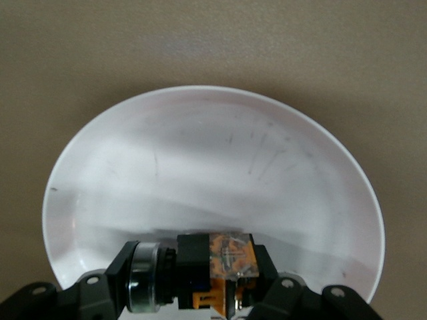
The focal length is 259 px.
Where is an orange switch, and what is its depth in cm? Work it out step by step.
Location: (222, 264)
Edge pixels: (210, 268), (256, 281)
Span in pixels = √((256 − 210)² + (281 − 268)²) = 48 px
True span ≈ 2.3 cm
Distance from the camera = focal length × true span / span in pixels = 259 × 2.3 / 48 = 12.4 cm
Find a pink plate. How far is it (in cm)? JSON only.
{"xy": [213, 160], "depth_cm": 13.9}
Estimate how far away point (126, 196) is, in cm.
15.2
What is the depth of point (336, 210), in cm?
13.7
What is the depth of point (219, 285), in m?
0.126
